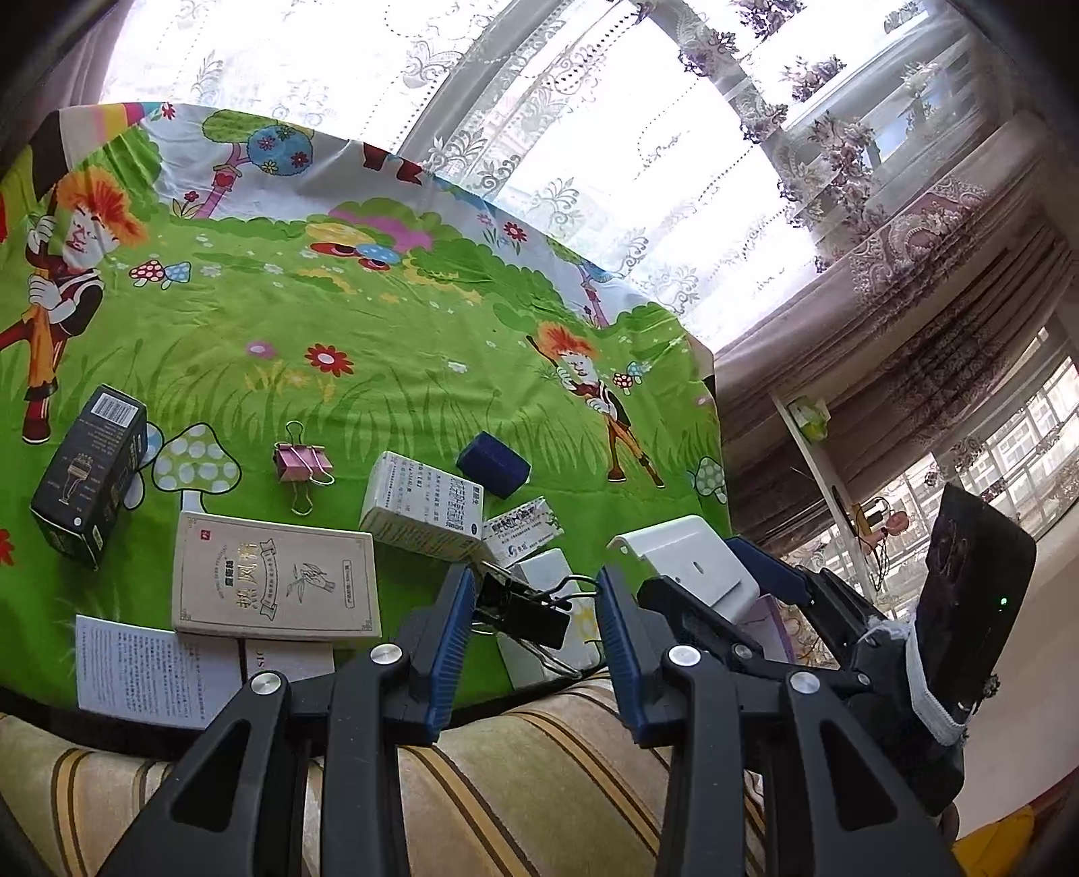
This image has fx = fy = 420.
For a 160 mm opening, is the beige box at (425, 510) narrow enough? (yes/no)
yes
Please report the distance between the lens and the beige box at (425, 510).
0.232 m
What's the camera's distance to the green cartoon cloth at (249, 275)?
0.279 m
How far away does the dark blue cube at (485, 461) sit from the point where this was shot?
0.308 m
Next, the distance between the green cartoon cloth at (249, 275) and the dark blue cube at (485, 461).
0.276 m
